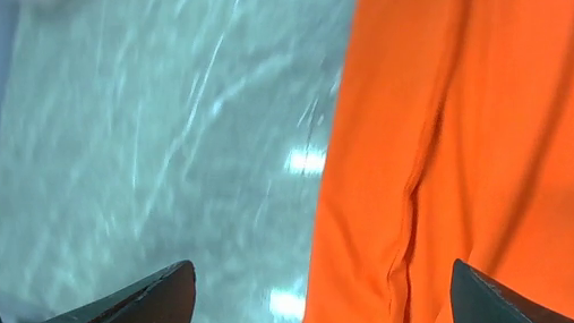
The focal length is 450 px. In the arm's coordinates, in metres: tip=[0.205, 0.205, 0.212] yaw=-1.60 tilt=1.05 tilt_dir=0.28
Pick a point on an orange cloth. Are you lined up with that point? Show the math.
Orange cloth: pixel (487, 79)
Going straight down, the gripper lands at: (459, 270)
Error right in the picture ≈ 0.027 m
Error up in the picture ≈ 0.132 m
Picture right, in the arm's axes = (cos(yaw), sin(yaw)) = (cos(-1.60), sin(-1.60)) = (-0.029, -1.000)
Picture up, in the arm's axes = (-sin(yaw), cos(yaw)) = (1.000, -0.029)
Move = error right * picture right + error up * picture up = 0.027 * (-0.029, -1.000) + 0.132 * (1.000, -0.029) = (0.131, -0.031) m
Goal = tip + move = (0.205, 0.205) + (0.131, -0.031) = (0.336, 0.174) m
Distance to move = sqrt(0.131^2 + (-0.031)^2) = 0.135 m
Lined up (within 0.02 m)? 0.135 >= 0.02, so no
